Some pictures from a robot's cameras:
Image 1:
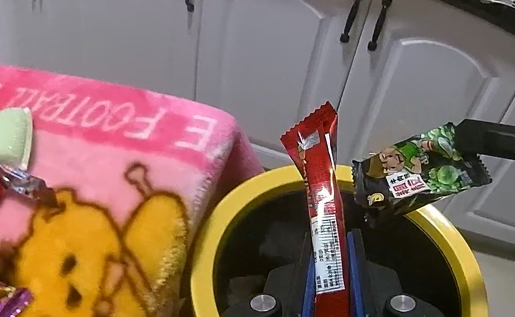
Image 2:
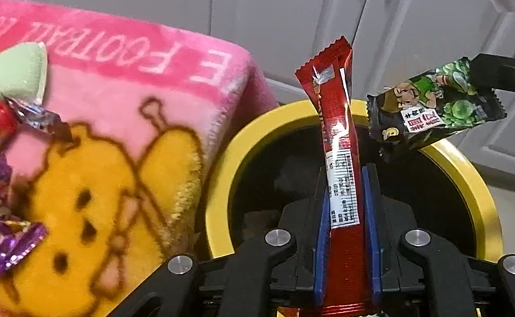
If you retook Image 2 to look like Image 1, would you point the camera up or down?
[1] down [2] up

[2]

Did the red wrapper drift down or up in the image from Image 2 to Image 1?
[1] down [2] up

[1]

